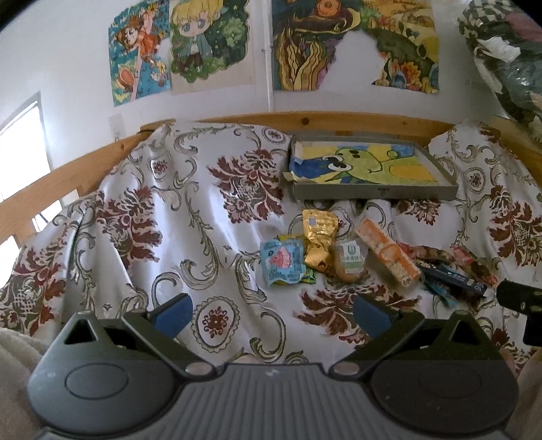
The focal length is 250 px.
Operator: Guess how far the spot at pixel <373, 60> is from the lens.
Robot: About 56.4 cm.
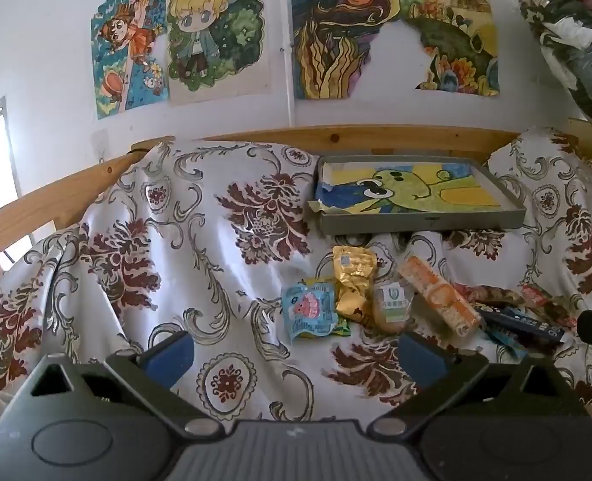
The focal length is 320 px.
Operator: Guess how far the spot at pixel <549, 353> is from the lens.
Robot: About 25.2 cm.
